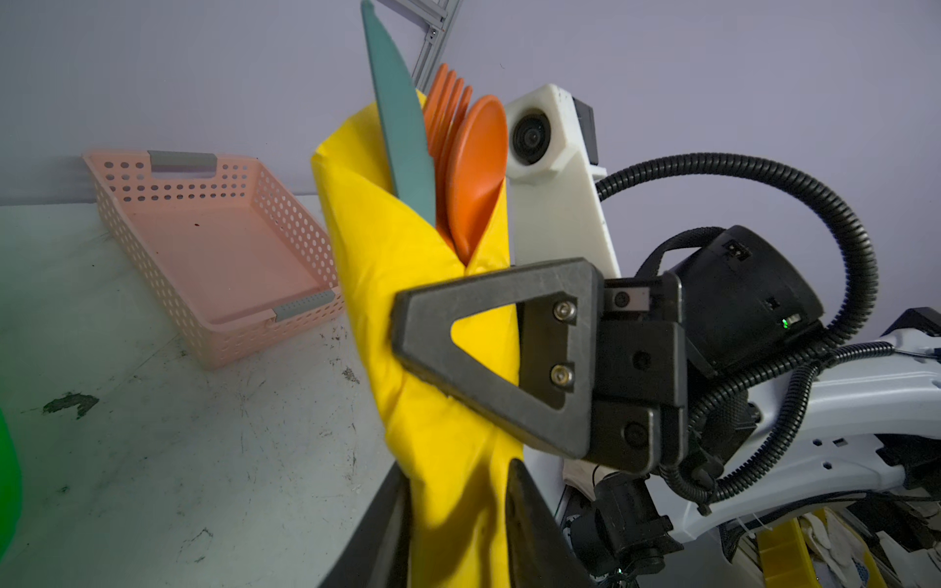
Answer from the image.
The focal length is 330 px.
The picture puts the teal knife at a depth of 88 millimeters.
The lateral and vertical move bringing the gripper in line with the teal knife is 16 millimeters left and 91 millimeters up.
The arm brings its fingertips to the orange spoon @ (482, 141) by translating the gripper 8 millimeters right, 80 millimeters up and 52 millimeters forward.
